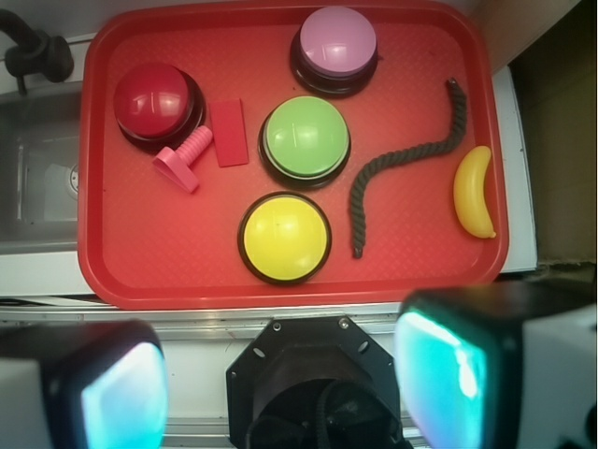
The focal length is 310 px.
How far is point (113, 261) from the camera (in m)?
0.29
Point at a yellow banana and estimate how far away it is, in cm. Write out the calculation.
Position in the image: (475, 192)
Endpoints: (470, 151), (475, 237)
Size in pixels = √((475 - 470)² + (237 - 151)²) = 86 px
Actual size ≈ 8.3 cm
Distance from the camera = focal length · actual size / size in pixels = 310 · 8.3 / 86 = 29.9 cm
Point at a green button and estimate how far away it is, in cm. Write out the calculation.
Position in the image: (308, 137)
Endpoints: (275, 109), (336, 170)
Size in pixels = √((336 - 275)² + (170 - 109)²) = 86 px
Actual size ≈ 7.7 cm
Distance from the camera = focal length · actual size / size in pixels = 310 · 7.7 / 86 = 27.8 cm
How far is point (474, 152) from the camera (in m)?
0.29
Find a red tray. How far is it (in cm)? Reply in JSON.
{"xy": [169, 262], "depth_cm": 29.5}
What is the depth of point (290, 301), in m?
0.29
